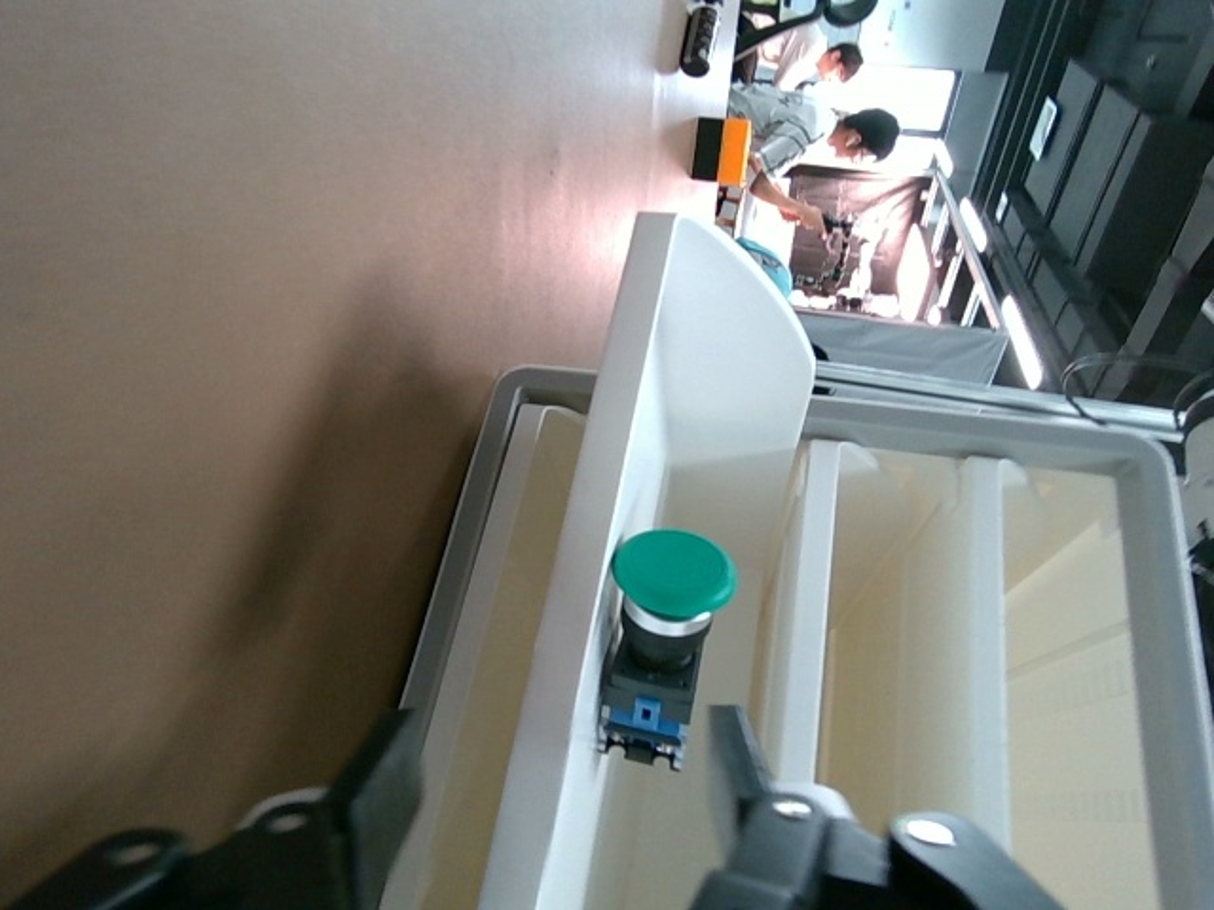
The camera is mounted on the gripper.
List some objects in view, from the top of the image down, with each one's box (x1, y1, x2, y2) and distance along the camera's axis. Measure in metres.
1. black cylindrical object: [679, 6, 719, 78]; 0.758 m
2. orange and black box: [690, 118, 751, 186]; 0.982 m
3. white plastic bin: [385, 216, 1214, 910]; 0.278 m
4. green push button switch: [611, 529, 738, 622]; 0.183 m

